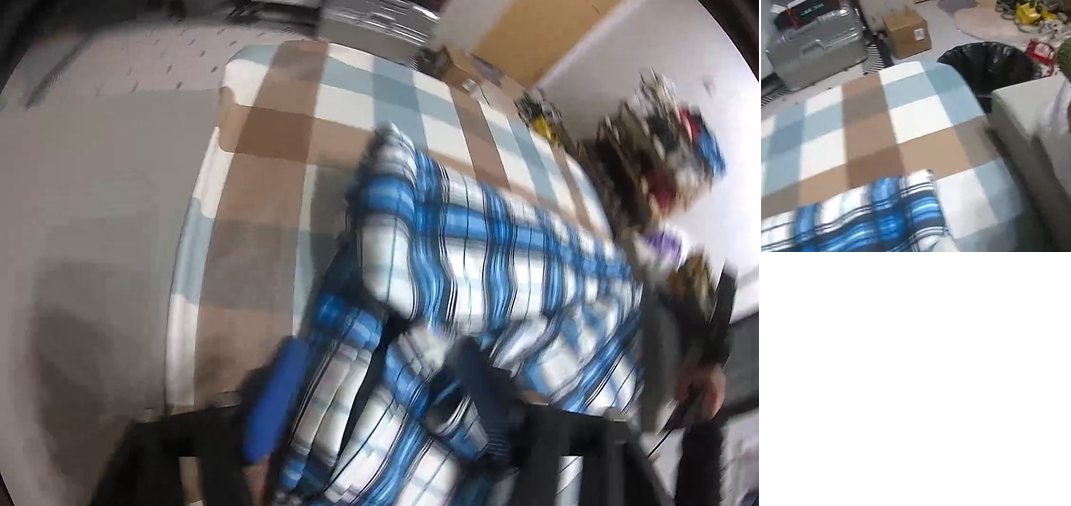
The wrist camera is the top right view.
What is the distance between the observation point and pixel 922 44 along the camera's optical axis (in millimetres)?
1159

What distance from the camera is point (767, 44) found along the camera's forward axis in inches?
44.24

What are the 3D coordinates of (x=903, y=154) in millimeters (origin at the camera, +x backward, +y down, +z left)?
(-266, 29, 13)

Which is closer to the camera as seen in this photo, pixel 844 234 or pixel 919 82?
pixel 844 234

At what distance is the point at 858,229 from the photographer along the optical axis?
183 mm

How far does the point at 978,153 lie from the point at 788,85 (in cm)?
122.5

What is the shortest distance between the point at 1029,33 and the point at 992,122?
1082 millimetres

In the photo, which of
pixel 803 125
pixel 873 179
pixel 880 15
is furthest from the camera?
pixel 880 15

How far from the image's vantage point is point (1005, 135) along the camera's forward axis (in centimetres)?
22.9

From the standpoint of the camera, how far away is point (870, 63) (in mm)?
1253

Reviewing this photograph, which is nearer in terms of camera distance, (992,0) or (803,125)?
(803,125)

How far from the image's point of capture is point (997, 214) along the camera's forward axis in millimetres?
202

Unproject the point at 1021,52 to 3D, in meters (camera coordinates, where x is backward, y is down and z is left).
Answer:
(-0.622, -0.199, -0.260)

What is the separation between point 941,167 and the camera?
24.8 cm

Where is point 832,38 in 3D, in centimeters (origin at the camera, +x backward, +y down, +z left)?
(-112.3, -41.4, 37.5)

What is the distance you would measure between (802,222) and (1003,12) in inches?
56.56

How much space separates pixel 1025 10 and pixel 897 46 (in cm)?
63.4

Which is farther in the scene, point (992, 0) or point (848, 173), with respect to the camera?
point (992, 0)

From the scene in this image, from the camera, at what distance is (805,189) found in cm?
26.0

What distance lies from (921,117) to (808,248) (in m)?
0.183

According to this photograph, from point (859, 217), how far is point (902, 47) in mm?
1047

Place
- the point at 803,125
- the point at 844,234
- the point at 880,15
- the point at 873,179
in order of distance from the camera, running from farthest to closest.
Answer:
the point at 880,15 → the point at 803,125 → the point at 873,179 → the point at 844,234

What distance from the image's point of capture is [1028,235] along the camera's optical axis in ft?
0.597
